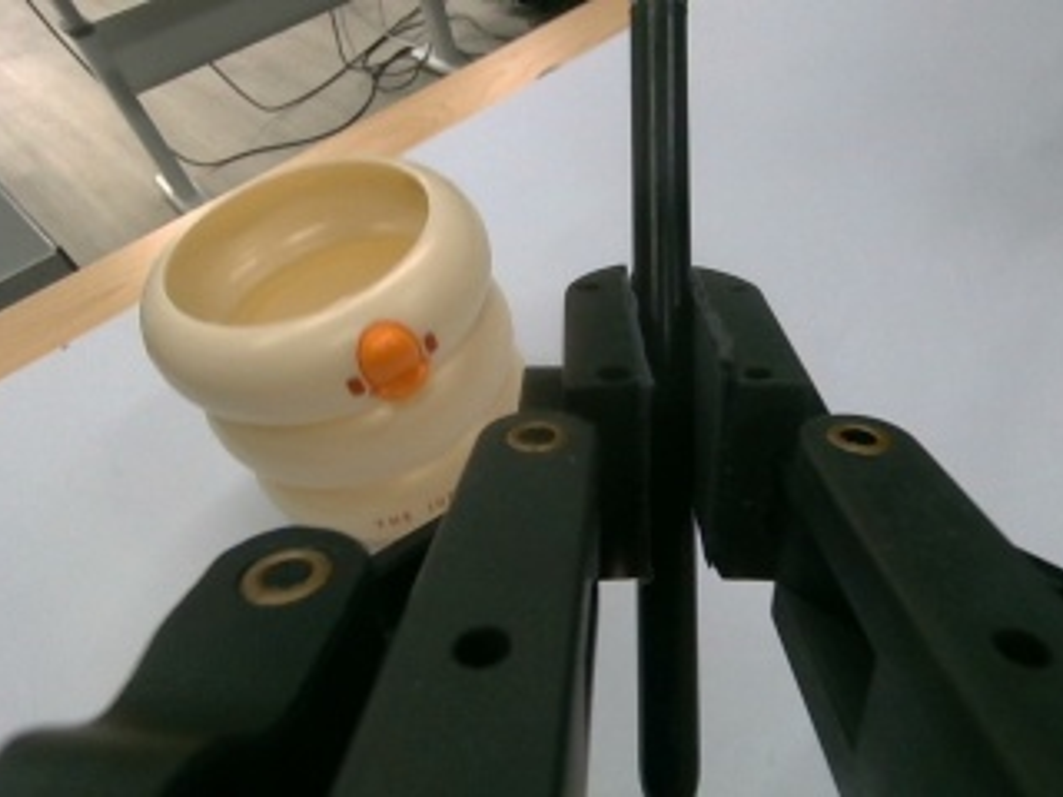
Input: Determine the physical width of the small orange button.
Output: 1.9 cm, roughly.
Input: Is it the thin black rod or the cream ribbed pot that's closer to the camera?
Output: The thin black rod is nearer the lens.
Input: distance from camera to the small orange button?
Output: Maybe 18.7 cm.
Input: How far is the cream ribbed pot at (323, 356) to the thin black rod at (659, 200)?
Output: It comes to 11.2 cm.
